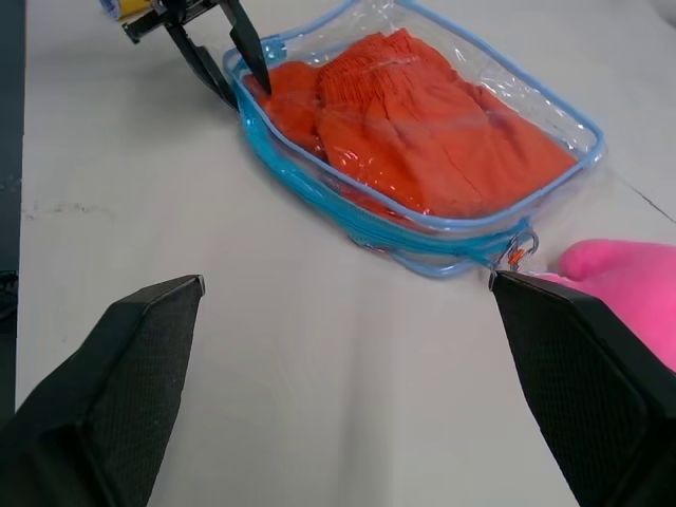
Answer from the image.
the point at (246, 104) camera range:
28 cm
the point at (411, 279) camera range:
24 cm
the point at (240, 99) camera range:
28 cm
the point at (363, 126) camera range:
27 cm
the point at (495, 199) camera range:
25 cm
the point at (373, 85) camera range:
29 cm
